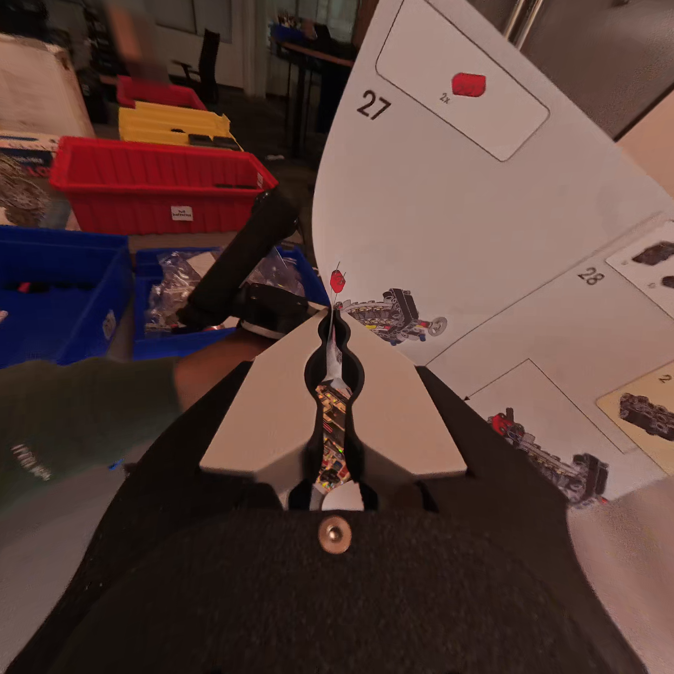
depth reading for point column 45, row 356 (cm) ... 41.2
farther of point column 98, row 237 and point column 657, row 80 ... point column 657, row 80
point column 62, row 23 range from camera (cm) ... 388.7
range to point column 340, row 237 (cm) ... 13.9
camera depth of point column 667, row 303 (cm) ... 14.1
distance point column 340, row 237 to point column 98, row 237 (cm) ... 53.6
